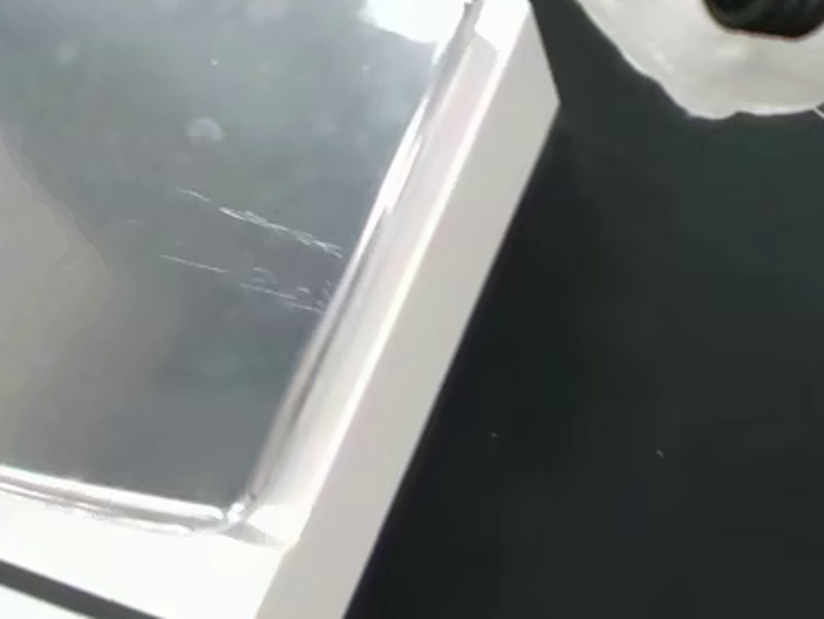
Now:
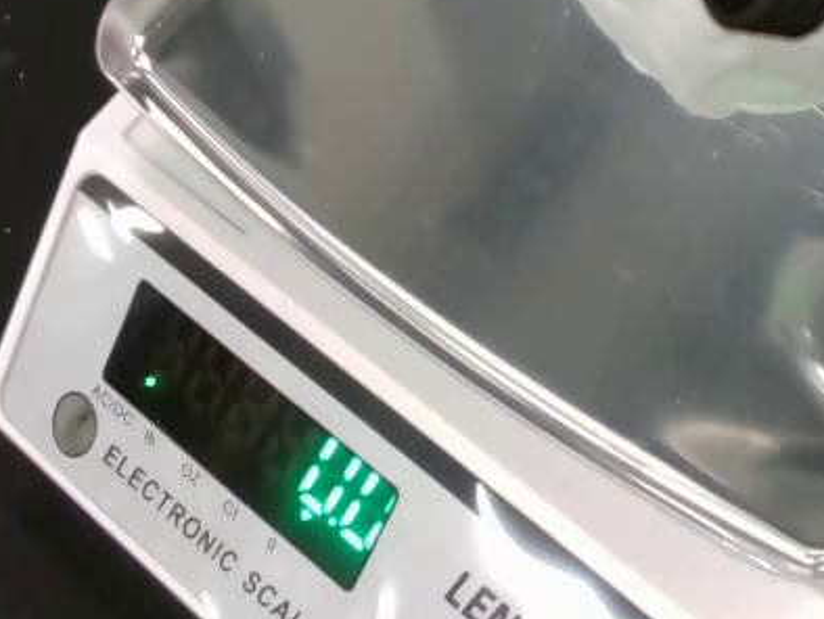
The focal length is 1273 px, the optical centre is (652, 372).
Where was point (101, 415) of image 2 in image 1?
out of view
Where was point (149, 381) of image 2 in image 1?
out of view
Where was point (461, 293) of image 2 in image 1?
out of view
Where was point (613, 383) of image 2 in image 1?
[47, 441]
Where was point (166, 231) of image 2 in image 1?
out of view
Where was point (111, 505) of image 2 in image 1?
out of view
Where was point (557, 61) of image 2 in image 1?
out of view
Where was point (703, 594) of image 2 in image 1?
[168, 575]
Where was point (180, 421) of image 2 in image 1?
out of view
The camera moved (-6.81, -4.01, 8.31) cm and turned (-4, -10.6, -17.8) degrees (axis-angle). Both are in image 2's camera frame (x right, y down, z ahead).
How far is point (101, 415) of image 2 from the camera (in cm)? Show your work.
In image 1: out of view, so can't triangulate
Depth by eye ≈ 27.9 cm
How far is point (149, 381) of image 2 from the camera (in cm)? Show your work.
In image 1: out of view, so can't triangulate
Depth by eye ≈ 27.2 cm
